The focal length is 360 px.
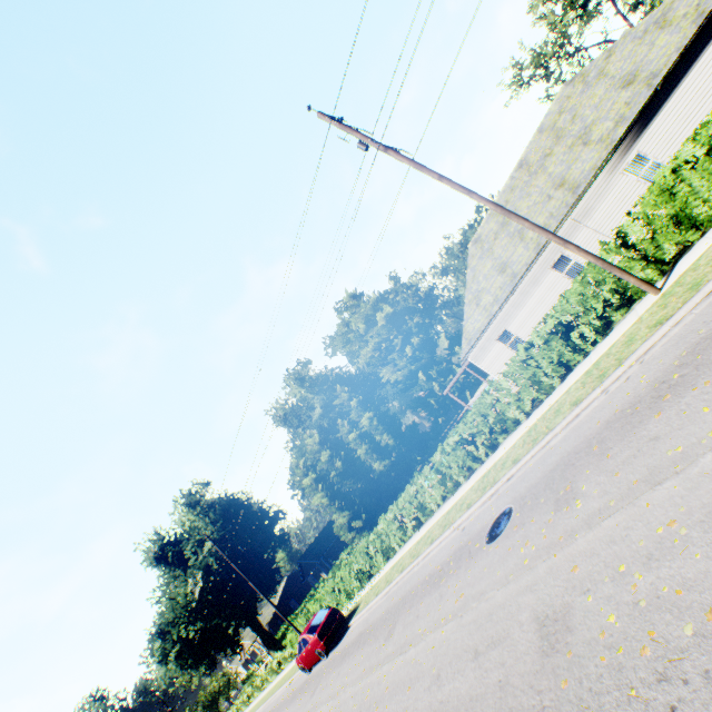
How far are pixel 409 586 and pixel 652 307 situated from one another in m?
11.7

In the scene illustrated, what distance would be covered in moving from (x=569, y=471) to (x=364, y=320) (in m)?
49.3

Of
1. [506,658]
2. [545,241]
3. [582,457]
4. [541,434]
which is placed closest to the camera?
[506,658]

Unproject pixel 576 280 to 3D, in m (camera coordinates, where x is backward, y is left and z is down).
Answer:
(-11.32, -7.02, -2.39)

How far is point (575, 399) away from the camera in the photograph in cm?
969

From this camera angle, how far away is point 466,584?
836 cm

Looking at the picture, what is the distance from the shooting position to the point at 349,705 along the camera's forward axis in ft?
33.2

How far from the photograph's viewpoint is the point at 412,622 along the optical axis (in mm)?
10047

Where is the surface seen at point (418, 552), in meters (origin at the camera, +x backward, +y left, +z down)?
(-14.66, -2.59, 8.09)

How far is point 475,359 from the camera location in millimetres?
23141

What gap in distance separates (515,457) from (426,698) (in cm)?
668

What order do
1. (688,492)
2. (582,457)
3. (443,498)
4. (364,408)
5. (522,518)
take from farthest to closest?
(364,408) → (443,498) → (522,518) → (582,457) → (688,492)

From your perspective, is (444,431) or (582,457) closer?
(582,457)

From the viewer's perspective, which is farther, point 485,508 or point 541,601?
point 485,508

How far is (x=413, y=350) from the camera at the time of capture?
52438 mm

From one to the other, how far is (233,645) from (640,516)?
5828 centimetres

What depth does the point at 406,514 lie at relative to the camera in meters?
18.2

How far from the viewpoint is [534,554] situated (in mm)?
6492

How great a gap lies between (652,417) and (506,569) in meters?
3.92

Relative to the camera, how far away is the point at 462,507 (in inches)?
514

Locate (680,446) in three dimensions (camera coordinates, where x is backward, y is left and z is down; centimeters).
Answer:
(-489, -445, 124)

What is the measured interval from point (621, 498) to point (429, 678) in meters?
5.14

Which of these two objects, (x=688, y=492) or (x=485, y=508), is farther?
(x=485, y=508)
